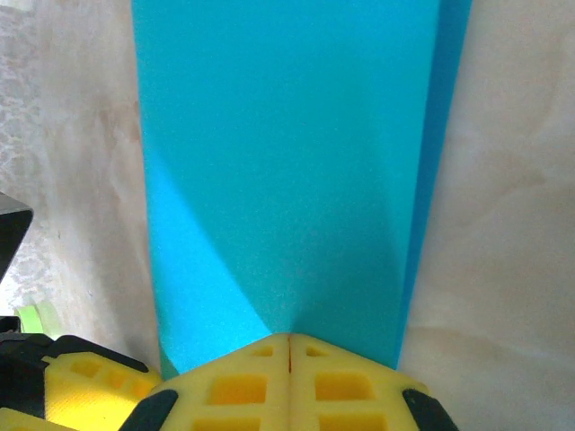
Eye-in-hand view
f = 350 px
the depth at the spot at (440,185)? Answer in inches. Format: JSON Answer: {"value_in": 2.5}
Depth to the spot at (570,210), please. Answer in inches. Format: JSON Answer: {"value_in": 2.1}
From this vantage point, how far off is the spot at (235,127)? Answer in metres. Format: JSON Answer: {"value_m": 0.097}
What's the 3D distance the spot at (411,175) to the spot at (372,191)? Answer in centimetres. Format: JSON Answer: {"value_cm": 0.9}
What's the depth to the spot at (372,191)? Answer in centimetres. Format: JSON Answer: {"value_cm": 7.2}
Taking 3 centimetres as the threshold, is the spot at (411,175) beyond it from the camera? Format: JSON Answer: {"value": true}
